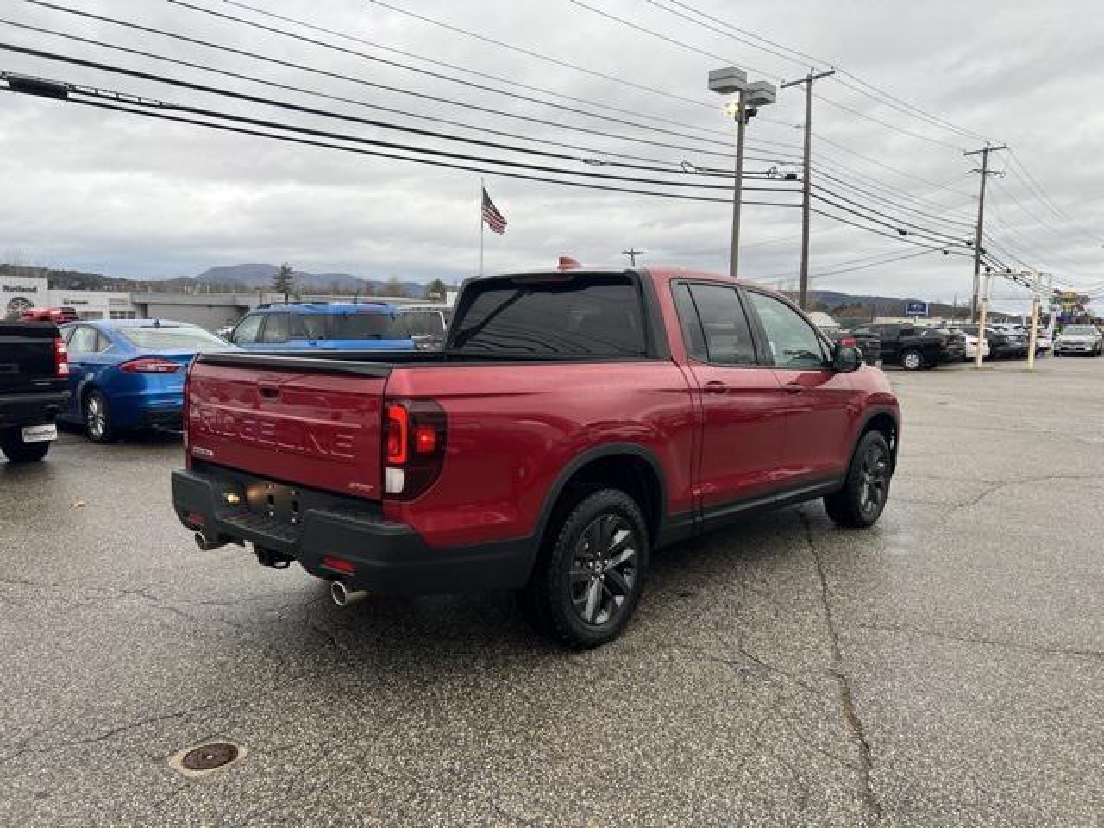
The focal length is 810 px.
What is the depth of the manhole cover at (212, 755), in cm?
290.4
